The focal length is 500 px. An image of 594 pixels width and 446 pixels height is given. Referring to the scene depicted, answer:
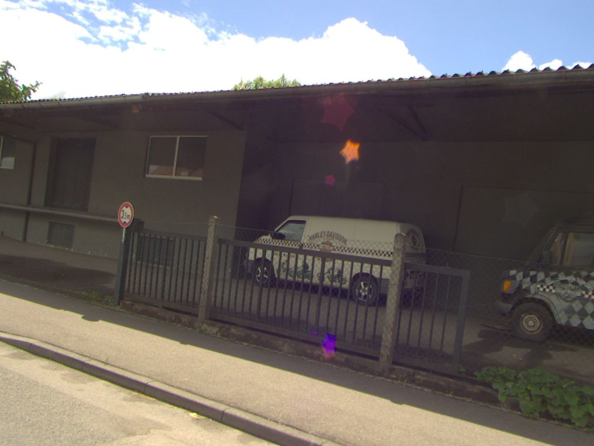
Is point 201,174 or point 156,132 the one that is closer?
point 201,174

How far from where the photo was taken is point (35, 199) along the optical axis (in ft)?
64.0

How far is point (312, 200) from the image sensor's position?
14.5 m

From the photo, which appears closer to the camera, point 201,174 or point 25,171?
point 201,174

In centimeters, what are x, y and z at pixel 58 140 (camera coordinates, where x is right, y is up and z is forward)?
(-896, 297, 1943)

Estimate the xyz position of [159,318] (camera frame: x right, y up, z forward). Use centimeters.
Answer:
(-221, -150, 810)

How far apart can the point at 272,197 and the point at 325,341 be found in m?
8.85

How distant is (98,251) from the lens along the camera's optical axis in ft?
56.4

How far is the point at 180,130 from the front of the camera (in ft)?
49.3

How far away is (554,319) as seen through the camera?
8.57 meters

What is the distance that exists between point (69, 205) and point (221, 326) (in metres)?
13.6

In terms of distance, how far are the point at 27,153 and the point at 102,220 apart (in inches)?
244

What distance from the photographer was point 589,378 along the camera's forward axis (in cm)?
622

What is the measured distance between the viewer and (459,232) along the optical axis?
12032mm

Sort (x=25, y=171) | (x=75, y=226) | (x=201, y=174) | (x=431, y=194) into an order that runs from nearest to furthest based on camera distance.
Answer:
(x=431, y=194)
(x=201, y=174)
(x=75, y=226)
(x=25, y=171)

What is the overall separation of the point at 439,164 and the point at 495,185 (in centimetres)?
150

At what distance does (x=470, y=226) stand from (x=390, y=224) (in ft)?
7.57

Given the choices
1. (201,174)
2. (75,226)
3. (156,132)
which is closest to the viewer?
(201,174)

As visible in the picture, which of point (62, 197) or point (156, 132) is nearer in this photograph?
point (156, 132)

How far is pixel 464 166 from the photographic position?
12.1 metres

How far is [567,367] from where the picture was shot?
6.78 meters

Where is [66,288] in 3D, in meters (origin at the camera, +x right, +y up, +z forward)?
(-4.70, -1.30, 10.34)

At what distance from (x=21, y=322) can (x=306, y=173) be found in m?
8.94
